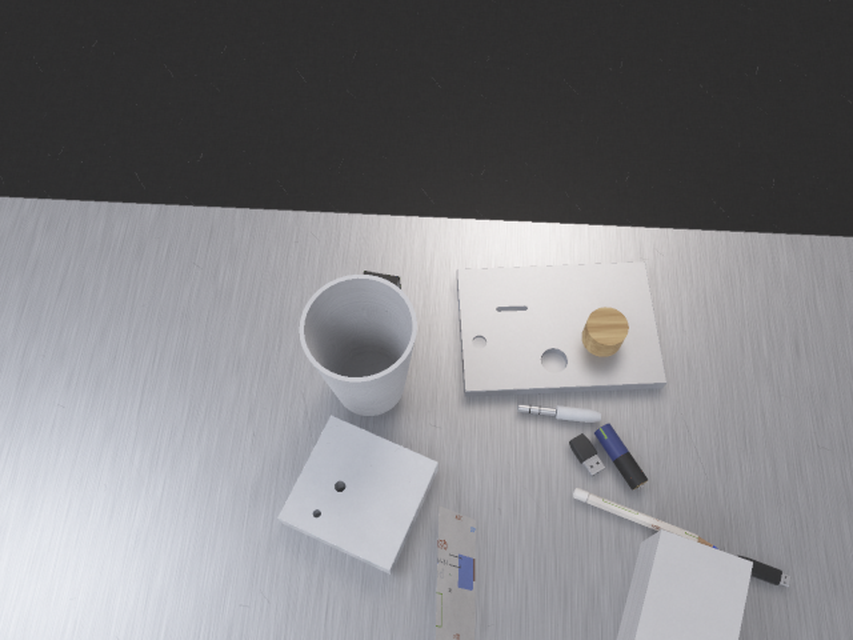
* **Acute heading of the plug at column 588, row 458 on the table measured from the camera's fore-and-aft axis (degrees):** 28
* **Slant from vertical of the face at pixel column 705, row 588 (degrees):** 90
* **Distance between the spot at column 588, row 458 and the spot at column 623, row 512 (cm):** 4.5
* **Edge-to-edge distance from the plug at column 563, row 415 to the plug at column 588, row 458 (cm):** 1.0
